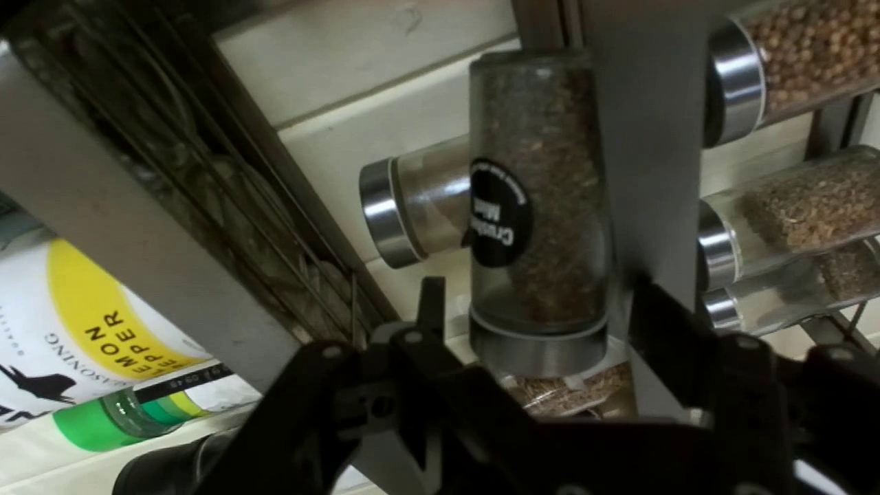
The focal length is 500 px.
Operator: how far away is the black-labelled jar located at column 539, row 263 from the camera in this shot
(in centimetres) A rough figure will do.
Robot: Around 14 cm.
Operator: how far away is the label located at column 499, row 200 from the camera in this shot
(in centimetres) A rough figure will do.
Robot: Around 14 cm.
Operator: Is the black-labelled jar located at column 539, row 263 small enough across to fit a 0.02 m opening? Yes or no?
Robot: No.
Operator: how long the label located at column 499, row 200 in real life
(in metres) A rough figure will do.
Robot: Best guess, 0.03 m.
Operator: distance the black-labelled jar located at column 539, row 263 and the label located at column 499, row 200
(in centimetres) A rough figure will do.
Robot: Somewhere around 2 cm.
